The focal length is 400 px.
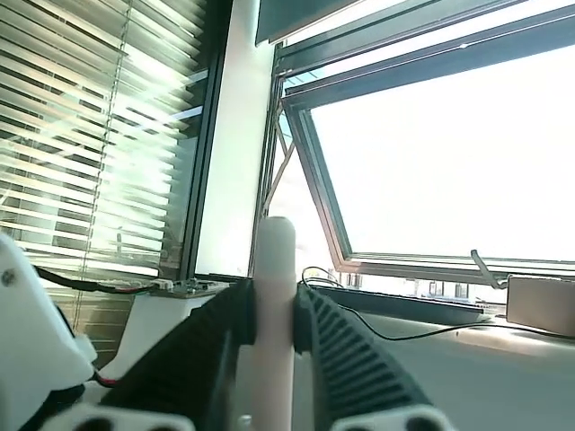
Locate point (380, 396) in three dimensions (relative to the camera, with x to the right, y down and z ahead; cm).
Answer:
(1.7, 3.7, 8.3)

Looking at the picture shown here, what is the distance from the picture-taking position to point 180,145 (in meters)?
0.799

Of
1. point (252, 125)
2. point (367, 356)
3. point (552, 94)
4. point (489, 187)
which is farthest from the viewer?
point (252, 125)

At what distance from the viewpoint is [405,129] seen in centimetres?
81.9

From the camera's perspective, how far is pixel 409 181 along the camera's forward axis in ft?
2.861

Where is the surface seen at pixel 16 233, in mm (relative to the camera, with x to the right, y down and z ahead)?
(-424, 25, 610)

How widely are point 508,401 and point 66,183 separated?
2.239ft

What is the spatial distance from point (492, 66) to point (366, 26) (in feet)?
0.809

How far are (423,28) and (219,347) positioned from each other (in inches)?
29.42

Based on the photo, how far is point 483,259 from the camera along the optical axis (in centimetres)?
83.4

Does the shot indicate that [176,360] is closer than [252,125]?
Yes

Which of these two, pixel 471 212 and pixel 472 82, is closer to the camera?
pixel 472 82

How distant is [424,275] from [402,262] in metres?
0.063

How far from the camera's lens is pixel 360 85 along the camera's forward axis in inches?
32.26

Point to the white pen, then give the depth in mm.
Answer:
(275, 261), 124 mm

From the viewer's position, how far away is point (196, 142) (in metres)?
0.818

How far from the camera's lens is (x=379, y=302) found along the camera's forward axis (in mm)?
473

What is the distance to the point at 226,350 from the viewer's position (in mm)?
96
